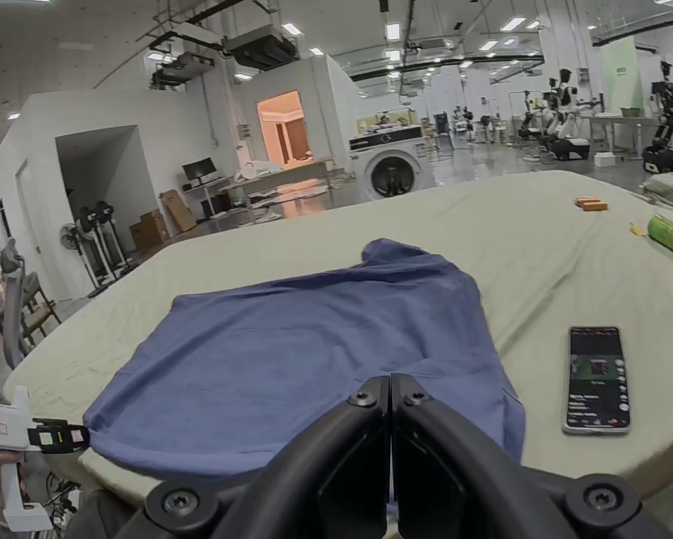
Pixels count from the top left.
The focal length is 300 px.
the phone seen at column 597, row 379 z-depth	21.6 centimeters.
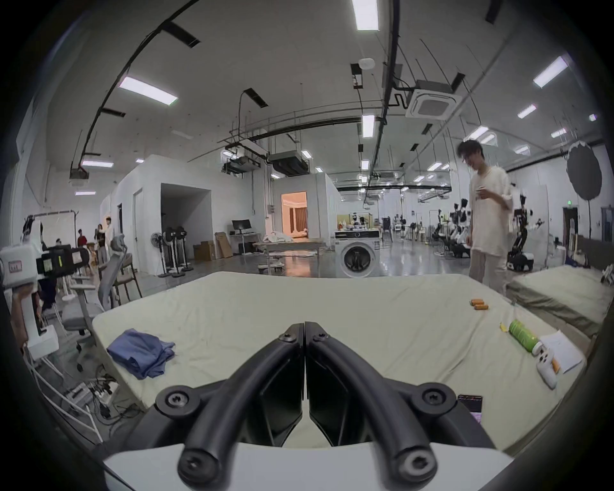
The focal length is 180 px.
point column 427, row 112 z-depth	261.3 centimeters.
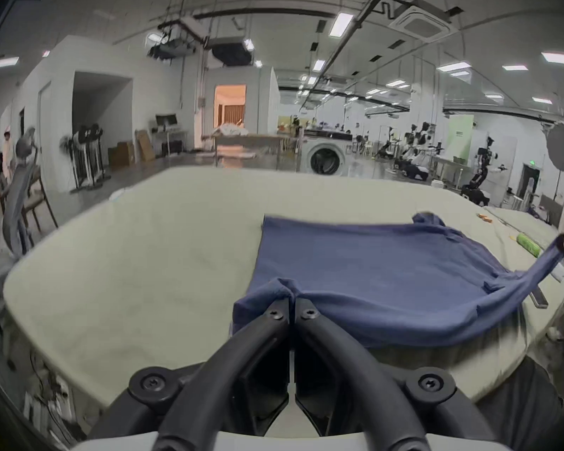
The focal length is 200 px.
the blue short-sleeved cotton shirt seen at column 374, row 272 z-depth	37.0 centimeters.
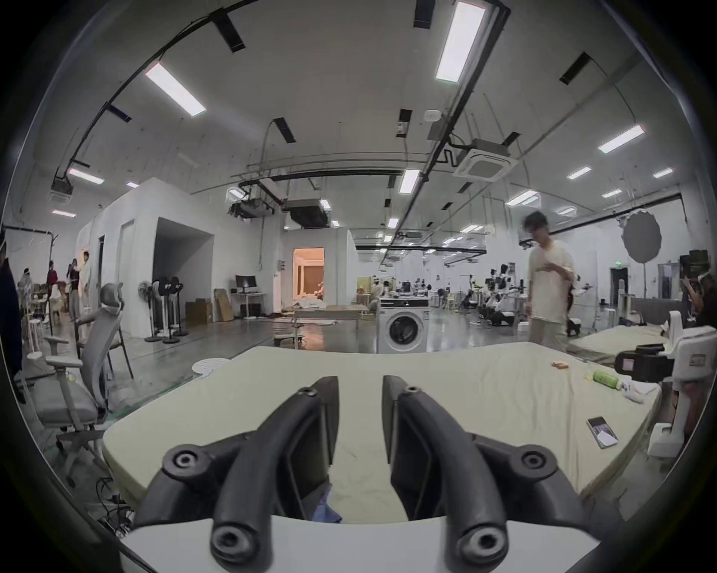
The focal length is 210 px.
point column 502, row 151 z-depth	278.3 centimeters.
